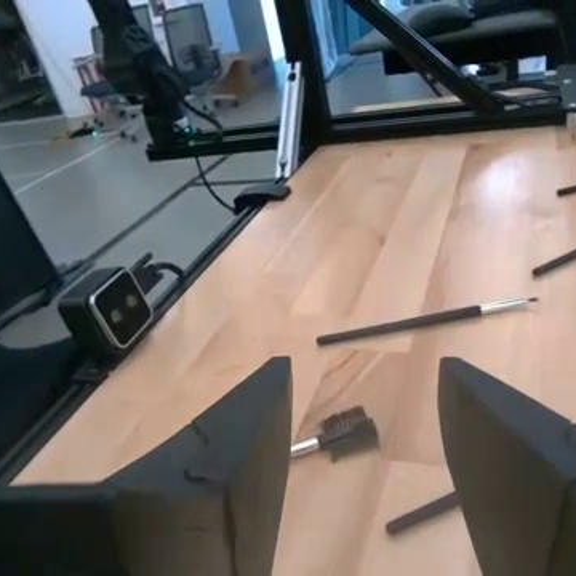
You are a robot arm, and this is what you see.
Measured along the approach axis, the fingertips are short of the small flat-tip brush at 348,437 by 125 millimetres.
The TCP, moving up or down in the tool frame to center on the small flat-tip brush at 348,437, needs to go 106 millimetres down.
